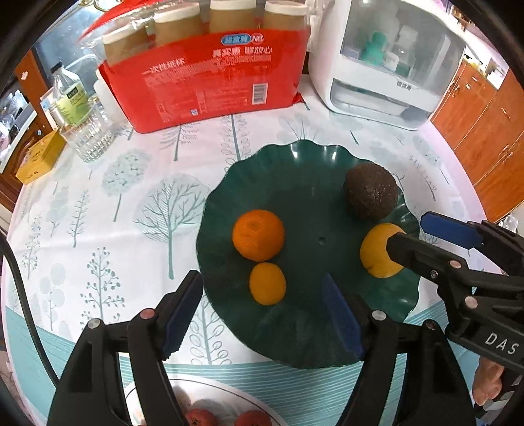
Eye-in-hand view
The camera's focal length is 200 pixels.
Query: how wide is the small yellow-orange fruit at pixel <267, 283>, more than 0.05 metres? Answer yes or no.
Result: No
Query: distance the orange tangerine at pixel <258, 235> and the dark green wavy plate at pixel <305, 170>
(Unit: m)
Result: 0.107 metres
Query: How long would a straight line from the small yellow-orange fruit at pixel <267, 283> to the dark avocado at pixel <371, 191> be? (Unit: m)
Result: 0.128 metres
